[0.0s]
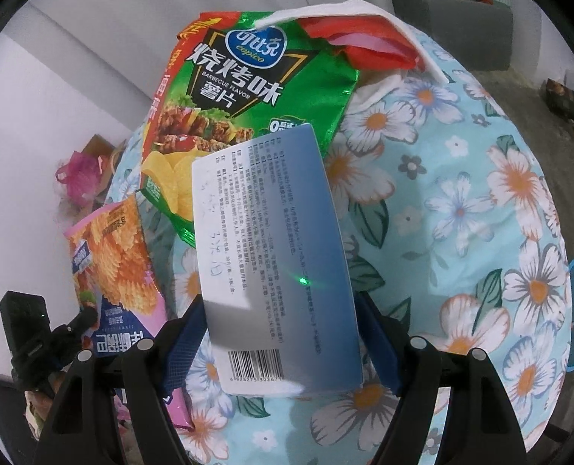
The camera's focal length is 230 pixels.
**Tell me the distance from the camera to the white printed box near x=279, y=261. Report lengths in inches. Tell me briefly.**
It's 3.9 inches away.

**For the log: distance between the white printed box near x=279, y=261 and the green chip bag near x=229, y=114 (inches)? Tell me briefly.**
Straight line: 4.6 inches.

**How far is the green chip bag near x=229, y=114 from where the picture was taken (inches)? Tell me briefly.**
5.9 inches.

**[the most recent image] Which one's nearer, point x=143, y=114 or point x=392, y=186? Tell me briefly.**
Point x=392, y=186 is nearer the lens.

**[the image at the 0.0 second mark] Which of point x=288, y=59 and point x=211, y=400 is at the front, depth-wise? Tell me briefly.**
That's point x=211, y=400.

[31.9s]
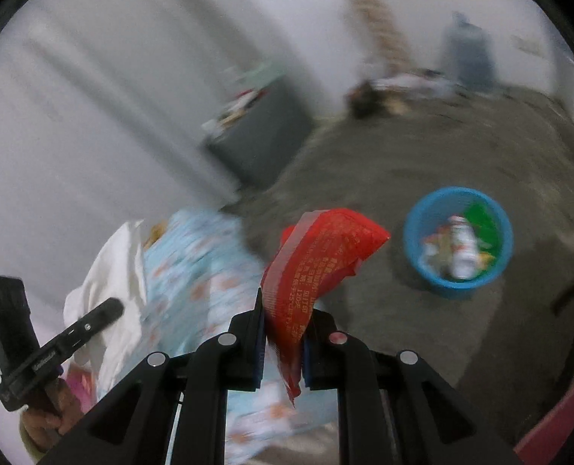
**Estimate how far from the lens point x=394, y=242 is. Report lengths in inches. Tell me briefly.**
I'd say 28.4 inches.

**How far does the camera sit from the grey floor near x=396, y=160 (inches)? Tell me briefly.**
Somewhere near 35.4 inches.

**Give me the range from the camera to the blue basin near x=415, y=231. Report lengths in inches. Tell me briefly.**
Its depth is about 19.5 inches.

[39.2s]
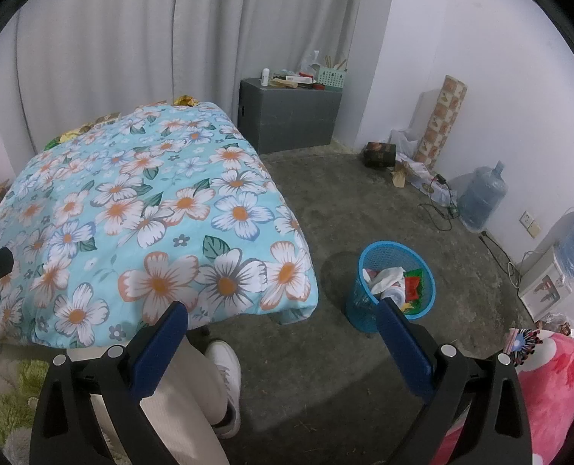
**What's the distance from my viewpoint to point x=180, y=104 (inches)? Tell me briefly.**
Roughly 19.2 inches.

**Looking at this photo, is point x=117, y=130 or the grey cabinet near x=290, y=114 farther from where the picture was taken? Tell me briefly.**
I think the grey cabinet near x=290, y=114.

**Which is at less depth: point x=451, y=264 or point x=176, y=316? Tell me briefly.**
It's point x=176, y=316.

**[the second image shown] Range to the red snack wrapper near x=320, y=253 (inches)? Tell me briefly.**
Somewhere near 3.1 inches.

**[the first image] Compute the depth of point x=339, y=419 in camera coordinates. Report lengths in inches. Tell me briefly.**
About 3.8 inches.

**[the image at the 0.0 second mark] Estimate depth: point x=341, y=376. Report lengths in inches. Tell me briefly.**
About 3.3 inches from the camera.

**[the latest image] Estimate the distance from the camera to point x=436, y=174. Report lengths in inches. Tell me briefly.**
Roughly 53.5 inches.

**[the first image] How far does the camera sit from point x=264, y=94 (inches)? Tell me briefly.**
6.0 inches from the camera.

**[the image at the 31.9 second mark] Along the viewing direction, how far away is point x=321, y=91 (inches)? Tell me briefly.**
Somewhere near 48.0 inches.

